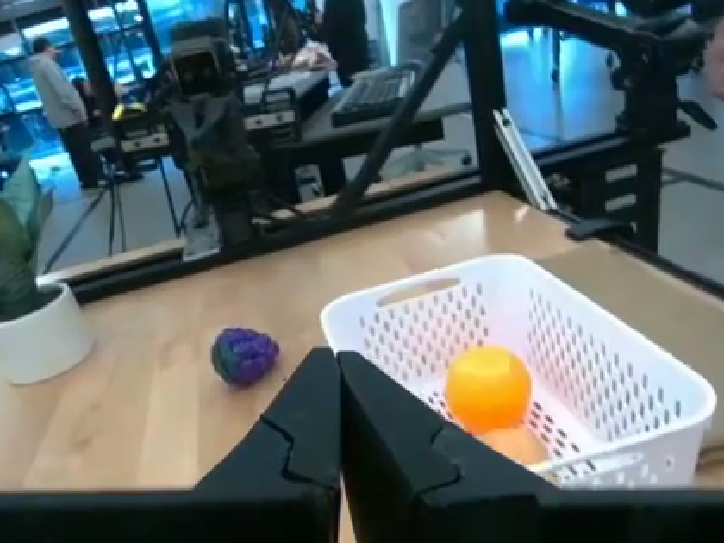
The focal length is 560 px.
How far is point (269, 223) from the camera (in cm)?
79.7
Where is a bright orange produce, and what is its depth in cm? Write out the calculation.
Pixel: (486, 373)
Edges: (445, 390), (530, 390)
Size in the image = 530 - 445 = 85 px
True size ≈ 5.1 cm
Depth = focal length × true size / size in the image = 560 × 5.1 / 85 = 33.6 cm
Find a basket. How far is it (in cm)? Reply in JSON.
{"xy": [621, 409], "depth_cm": 29.9}
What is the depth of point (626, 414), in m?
0.293
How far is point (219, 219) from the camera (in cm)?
75.4
